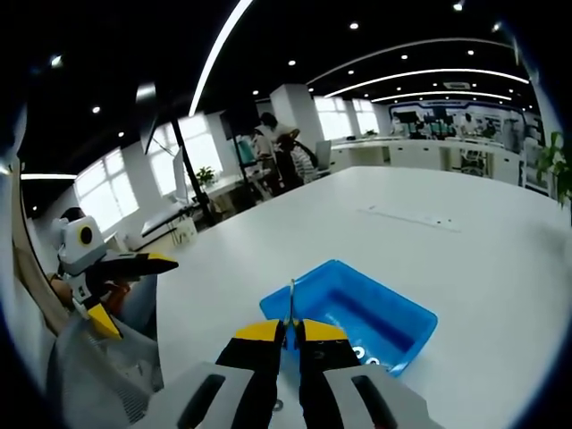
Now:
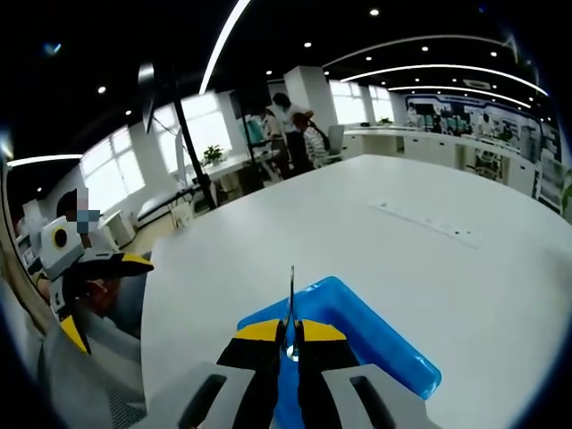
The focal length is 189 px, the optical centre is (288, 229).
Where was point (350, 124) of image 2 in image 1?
[337, 139]
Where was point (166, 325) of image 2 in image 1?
[182, 325]
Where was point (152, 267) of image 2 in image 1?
[177, 264]
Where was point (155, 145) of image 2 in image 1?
[148, 167]
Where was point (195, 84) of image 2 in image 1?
[184, 106]
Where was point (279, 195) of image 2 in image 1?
[274, 209]
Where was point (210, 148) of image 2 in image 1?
[202, 170]
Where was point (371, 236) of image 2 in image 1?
[362, 233]
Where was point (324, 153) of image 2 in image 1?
[313, 169]
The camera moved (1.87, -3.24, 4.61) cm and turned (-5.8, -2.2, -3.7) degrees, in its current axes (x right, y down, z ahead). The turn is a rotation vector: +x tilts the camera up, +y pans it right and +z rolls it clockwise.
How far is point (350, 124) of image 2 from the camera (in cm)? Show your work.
Match in image 1: (337, 139)
Lens distortion: too large to triangulate
Depth ≈ 443.5 cm
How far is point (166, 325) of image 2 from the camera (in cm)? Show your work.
Match in image 1: (182, 325)
Lens distortion: too large to triangulate
Depth ≈ 24.0 cm
